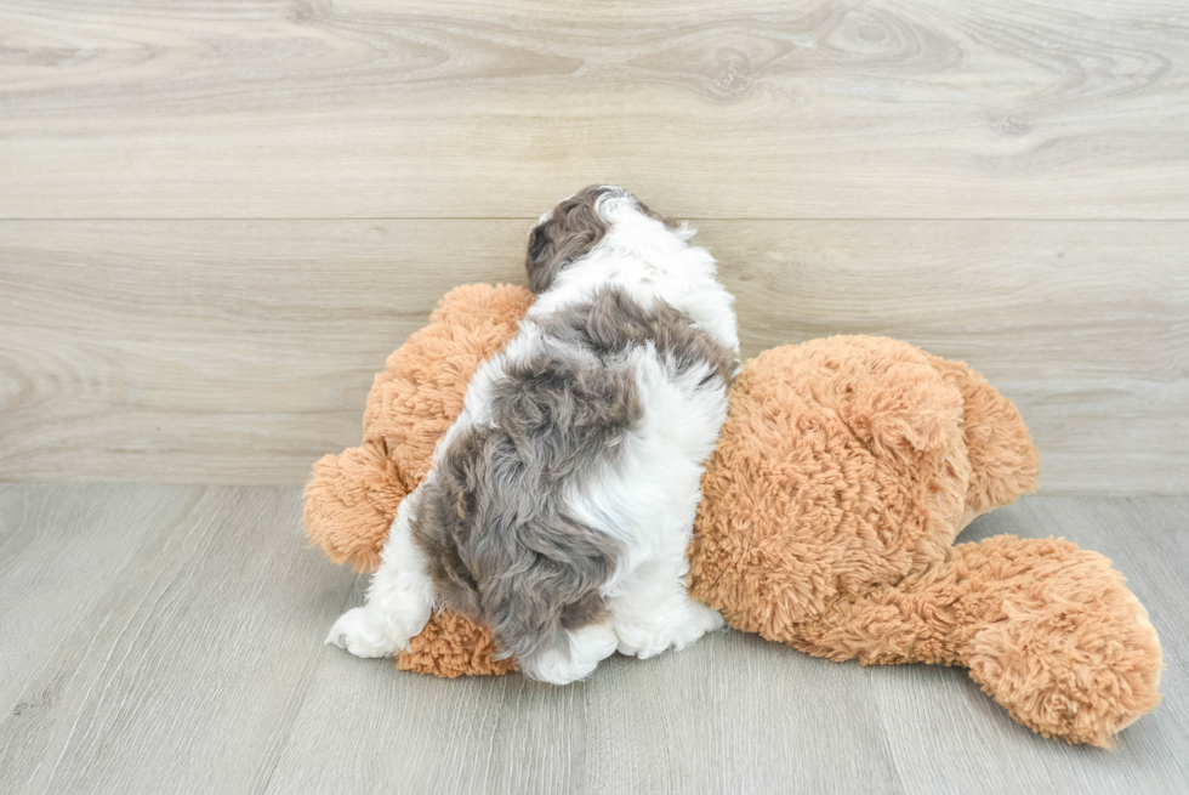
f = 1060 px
From this vantage point, how far off is the plush toy?
A. 0.991 meters
B. 2.411 meters
C. 1.545 meters
D. 0.635 meters
Answer:
D
Find the depth of the white and grey puppy @ 574,455.
A. 0.602 meters
B. 0.288 meters
Answer:
A
Looking at this photo, what's the depth of the point at 177,603?
A. 0.738 meters
B. 1.146 meters
Answer:
A
Which of the point at 1067,497 and the point at 641,272 is at the front, depth-wise?
A. the point at 1067,497
B. the point at 641,272
Answer:
B
I'm wondering how far the plush toy @ 808,522 is from the white and grey puppy @ 574,455.
A. 0.150 meters
B. 0.266 meters
Answer:
A
